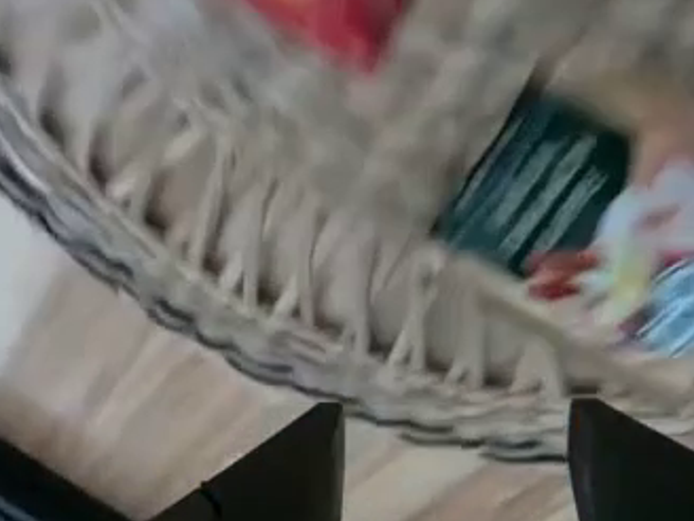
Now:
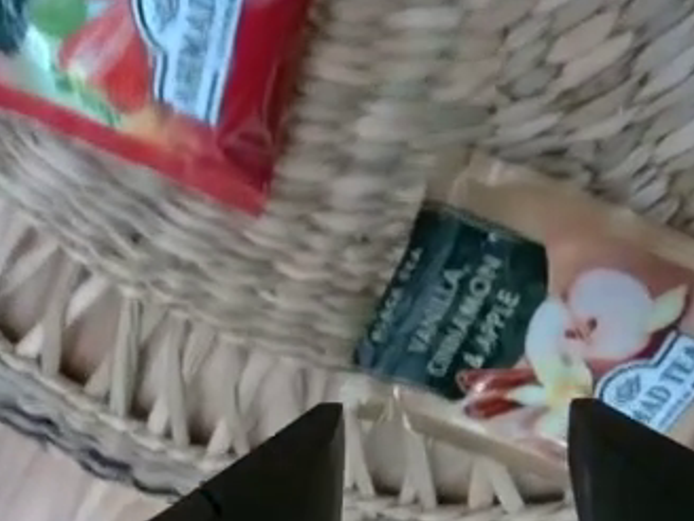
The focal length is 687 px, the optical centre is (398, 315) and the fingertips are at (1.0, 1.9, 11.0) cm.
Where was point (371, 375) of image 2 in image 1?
[446, 246]
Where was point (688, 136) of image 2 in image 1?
out of view
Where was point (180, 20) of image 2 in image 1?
out of view
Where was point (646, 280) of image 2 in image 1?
out of view
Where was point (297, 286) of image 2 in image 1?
[388, 152]
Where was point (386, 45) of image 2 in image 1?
out of view
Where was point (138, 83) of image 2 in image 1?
out of view
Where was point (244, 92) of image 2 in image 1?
out of view
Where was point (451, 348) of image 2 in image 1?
[530, 225]
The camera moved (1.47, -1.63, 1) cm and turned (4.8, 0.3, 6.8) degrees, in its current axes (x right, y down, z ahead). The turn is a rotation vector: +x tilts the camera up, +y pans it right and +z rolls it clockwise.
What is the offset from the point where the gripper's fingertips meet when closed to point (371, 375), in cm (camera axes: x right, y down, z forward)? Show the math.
In image 1: (446, 246)
Lens distortion: small
Without the rotation = (446, 246) rotated by (-4.8, -0.3, -6.8) degrees = (437, 299)
Disparity in y = 299 - 375 = -76 px
Pixels from centre = 299 - 315 = -16 px
Depth = (focal length * move down - pixels from centre * move ahead) / disparity = (687 * (-1.63) - (-16) * 1) / (-76) = (-1119.81 - (-16)) / (-76) = -1103.81 / (-76) = 14.5 cm
Right of the camera = (x - centre x) * depth / focal length = (371 - 398) * 14.5 / 687 = -0.6 cm
Down from the camera = (y - centre y) * depth / focal length = (375 - 315) * 14.5 / 687 = 1.3 cm
From the fingertips = (right, down, depth) - fingertips = (-0.6, 1.3, 14.5) - (1.0, 1.9, 11.0) = (-1.6, -0.6, 3.5) cm
Between the fingers? no
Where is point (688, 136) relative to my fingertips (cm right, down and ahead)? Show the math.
In image 1: out of view, so can't triangulate
Depth: about 11.3 cm
Right of the camera = (x - centre x) * depth / focal length = (688 - 398) * 11.3 / 687 = 4.8 cm
Down from the camera = (y - centre y) * depth / focal length = (136 - 315) * 11.3 / 687 = -2.9 cm
From the fingertips = (right, down, depth) - fingertips = (4.8, -2.9, 11.3) - (1.0, 1.9, 11.0) = (3.8, -4.8, 0.3) cm
Between the fingers? no
